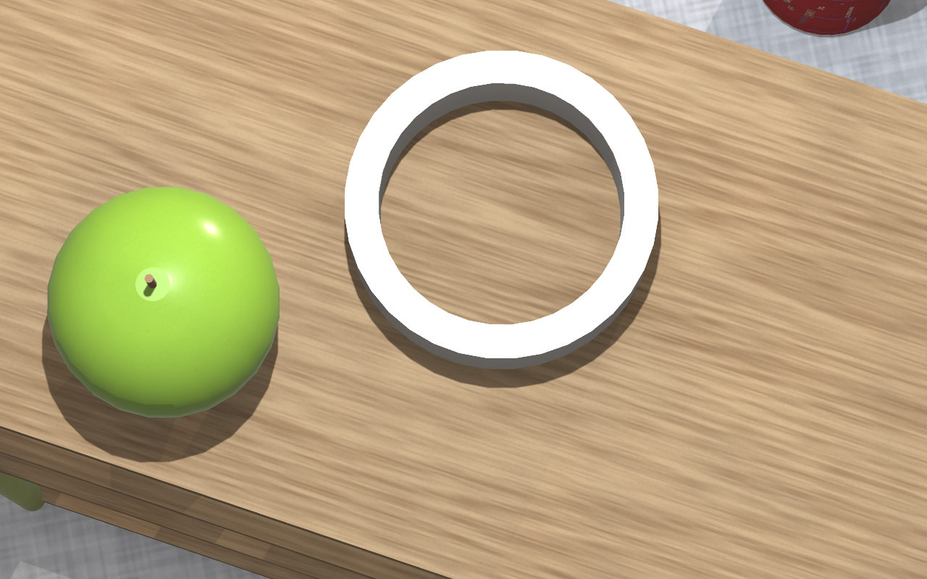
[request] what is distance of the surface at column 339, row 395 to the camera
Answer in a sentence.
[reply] The camera is separated from the surface at column 339, row 395 by 915 millimeters.
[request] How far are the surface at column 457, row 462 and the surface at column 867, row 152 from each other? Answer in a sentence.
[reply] distance from the surface at column 457, row 462 to the surface at column 867, row 152 is roughly 163 millimeters
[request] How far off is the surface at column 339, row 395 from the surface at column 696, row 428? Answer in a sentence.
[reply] The segment joining the surface at column 696, row 428 and the surface at column 339, row 395 has a length of 112 millimeters.
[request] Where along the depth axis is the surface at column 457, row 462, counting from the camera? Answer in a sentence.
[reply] The surface at column 457, row 462 lies at roughly 911 millimeters from the camera.
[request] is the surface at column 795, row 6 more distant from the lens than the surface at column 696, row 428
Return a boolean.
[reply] true
